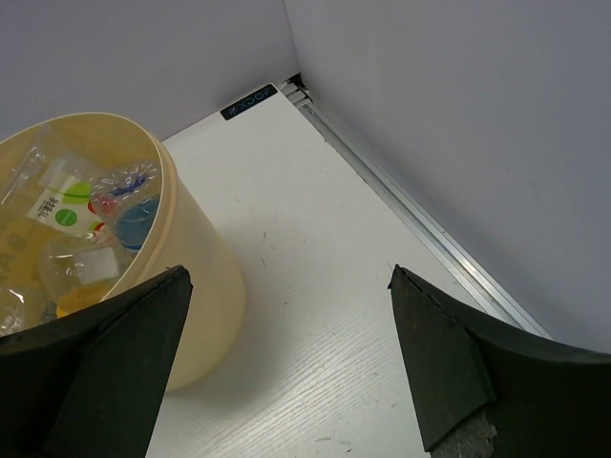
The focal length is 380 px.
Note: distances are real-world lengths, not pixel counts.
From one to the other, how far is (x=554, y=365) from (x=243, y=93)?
0.716 metres

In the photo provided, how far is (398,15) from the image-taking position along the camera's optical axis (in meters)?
0.377

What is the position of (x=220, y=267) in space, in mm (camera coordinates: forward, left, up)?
(390, 89, -34)

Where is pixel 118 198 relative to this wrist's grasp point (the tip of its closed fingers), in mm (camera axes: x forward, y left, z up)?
(131, 135, 44)

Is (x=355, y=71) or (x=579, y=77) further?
(x=355, y=71)

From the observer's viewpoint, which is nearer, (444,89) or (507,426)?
(507,426)

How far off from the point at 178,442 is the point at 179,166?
0.421 m

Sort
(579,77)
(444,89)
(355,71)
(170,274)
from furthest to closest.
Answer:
(355,71), (444,89), (579,77), (170,274)

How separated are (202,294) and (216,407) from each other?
0.167 metres

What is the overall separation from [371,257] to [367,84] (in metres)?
0.236

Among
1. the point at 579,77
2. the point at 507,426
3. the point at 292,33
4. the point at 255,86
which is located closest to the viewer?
the point at 507,426

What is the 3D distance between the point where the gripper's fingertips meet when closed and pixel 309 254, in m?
0.360

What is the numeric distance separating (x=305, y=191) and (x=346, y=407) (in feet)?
0.991

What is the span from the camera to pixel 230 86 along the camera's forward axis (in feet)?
2.193

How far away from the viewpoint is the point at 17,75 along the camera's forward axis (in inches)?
19.57

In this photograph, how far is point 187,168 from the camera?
2.079ft

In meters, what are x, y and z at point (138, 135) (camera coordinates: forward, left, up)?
(0.332, 0.149, 0.088)

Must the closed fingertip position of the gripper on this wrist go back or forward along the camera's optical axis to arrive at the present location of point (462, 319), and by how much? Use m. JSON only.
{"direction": "back", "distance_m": 0.058}

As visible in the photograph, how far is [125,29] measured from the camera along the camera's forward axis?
0.521 meters

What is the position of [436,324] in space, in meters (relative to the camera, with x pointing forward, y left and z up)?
(0.098, -0.034, -0.024)

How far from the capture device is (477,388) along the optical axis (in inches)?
2.92

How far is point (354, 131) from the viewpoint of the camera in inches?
24.49

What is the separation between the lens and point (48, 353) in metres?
0.069

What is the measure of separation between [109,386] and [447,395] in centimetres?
8.2

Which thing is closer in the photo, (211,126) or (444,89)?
(444,89)

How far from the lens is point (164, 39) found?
557mm

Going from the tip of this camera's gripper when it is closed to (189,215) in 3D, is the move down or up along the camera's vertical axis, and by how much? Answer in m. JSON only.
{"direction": "up", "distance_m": 0.033}
